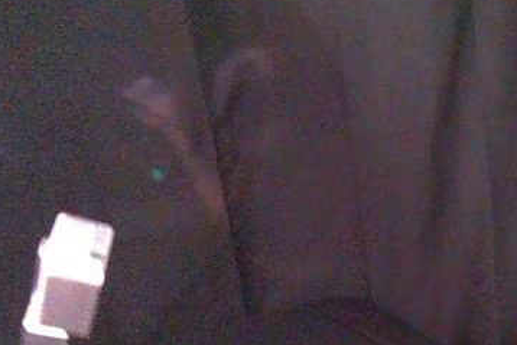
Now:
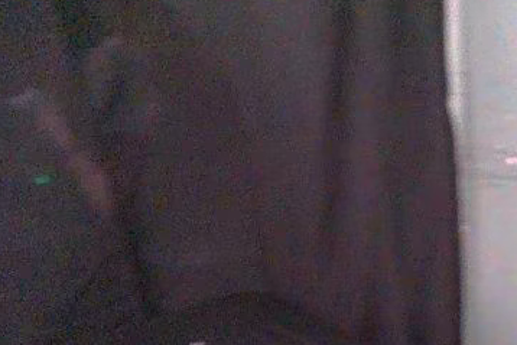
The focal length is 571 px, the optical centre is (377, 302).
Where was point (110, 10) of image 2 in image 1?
[236, 16]
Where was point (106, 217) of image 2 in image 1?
[216, 215]
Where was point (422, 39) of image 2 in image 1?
out of view
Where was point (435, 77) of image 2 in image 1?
out of view
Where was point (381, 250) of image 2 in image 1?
[482, 262]
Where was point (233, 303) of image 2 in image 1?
[329, 307]
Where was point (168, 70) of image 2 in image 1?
[285, 74]
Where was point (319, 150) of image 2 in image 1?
[427, 158]
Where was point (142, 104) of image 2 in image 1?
[258, 107]
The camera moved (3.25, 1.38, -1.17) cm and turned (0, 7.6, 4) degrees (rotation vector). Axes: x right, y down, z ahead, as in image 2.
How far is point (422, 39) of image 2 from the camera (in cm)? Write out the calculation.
Same point in image 1: out of view, so can't triangulate
Depth ≈ 80.7 cm
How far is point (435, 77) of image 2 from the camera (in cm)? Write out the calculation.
Same point in image 1: out of view, so can't triangulate
Depth ≈ 82.4 cm
